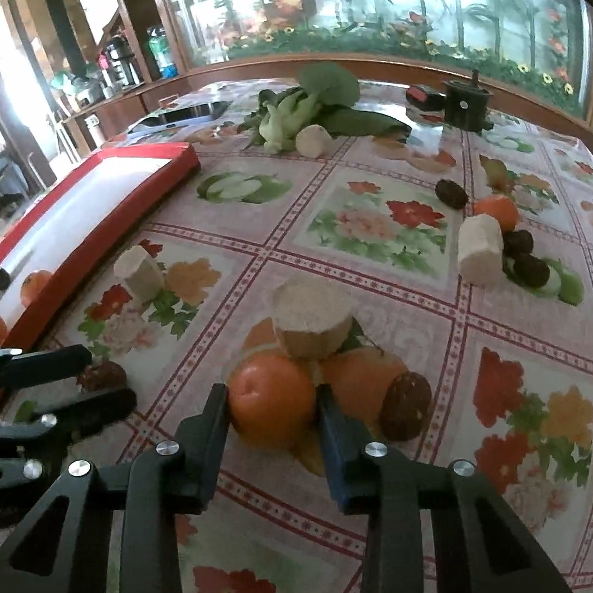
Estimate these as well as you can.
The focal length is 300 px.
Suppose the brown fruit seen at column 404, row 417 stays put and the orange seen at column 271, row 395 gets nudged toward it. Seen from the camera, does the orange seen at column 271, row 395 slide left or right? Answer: Right.
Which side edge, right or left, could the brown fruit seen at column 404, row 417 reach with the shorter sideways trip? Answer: Right.
